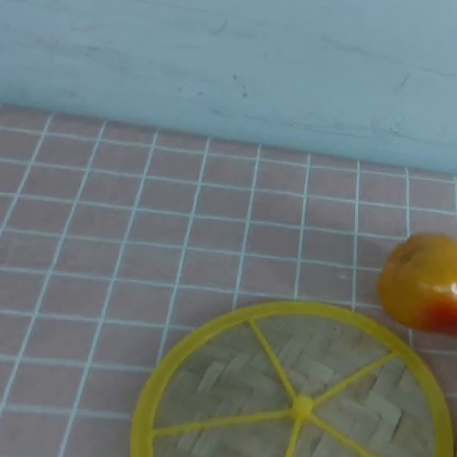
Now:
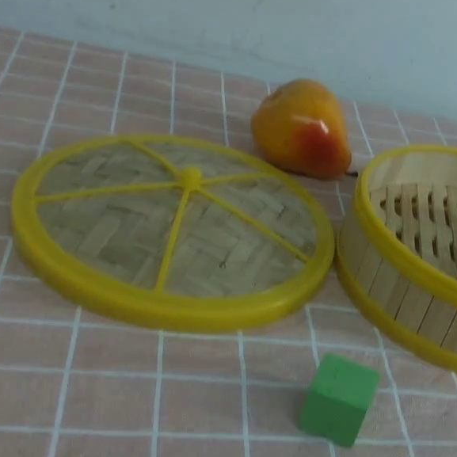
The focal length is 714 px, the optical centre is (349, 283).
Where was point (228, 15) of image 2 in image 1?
[364, 110]
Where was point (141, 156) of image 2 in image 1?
[258, 351]
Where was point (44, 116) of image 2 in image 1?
[171, 273]
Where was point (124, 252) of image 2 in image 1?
out of view
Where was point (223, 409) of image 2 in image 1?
out of view
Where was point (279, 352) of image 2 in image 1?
out of view
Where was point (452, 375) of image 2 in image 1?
out of view
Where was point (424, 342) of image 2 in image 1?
out of view
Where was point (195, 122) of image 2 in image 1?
[322, 255]
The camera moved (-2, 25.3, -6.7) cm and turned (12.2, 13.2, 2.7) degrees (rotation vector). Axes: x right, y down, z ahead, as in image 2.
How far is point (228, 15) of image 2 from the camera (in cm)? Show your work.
In image 1: (364, 110)
Lens distortion: small
Without the rotation = (364, 110) rotated by (-12.2, -13.2, -2.7) degrees = (194, 267)
Shift in y = 267 - 15 = 252 px
Pixels from centre = 267 - 283 = -16 px
Depth = (focal length * move down - pixels from centre * move ahead) / shift = (714 * 25.3 - (-16) * (-6.7)) / 252 = (18064.2 - 107.2) / 252 = 17957 / 252 = 71.3 cm
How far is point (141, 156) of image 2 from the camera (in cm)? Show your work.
In image 1: (258, 351)
Lens distortion: small
Without the rotation = (258, 351) rotated by (-12.2, -13.2, -2.7) degrees = (81, 529)
Shift in y = 529 - 156 = 373 px
Pixels from centre = 529 - 283 = 246 px
Depth = (focal length * move down - pixels from centre * move ahead) / shift = (714 * 25.3 - 246 * (-6.7)) / 373 = (18064.2 - (-1648.2)) / 373 = 19712.4 / 373 = 52.8 cm
